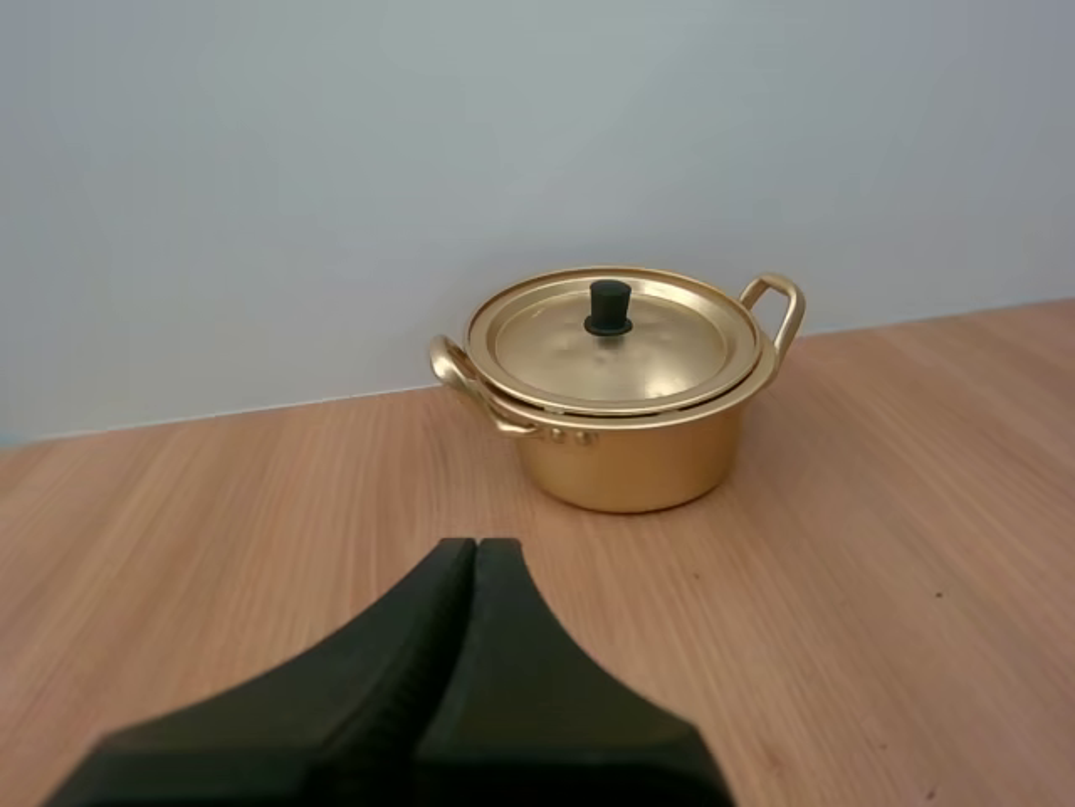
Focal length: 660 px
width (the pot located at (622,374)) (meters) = 0.153
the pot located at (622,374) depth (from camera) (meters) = 0.335
